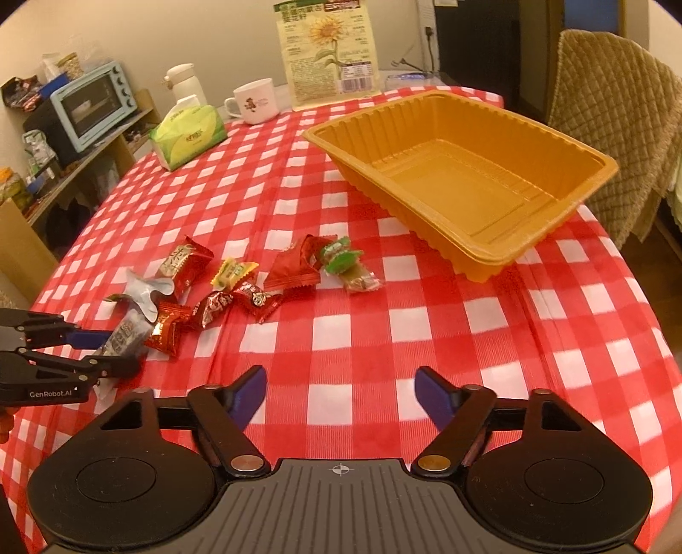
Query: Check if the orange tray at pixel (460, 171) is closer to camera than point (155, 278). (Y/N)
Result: N
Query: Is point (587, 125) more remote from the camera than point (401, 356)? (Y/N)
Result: Y
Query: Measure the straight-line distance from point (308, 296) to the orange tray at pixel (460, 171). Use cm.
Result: roughly 23.2 cm
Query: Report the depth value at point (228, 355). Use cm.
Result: roughly 22.7 cm
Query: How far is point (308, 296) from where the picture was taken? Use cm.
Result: roughly 25.4 cm
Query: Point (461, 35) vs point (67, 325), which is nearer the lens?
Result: point (67, 325)
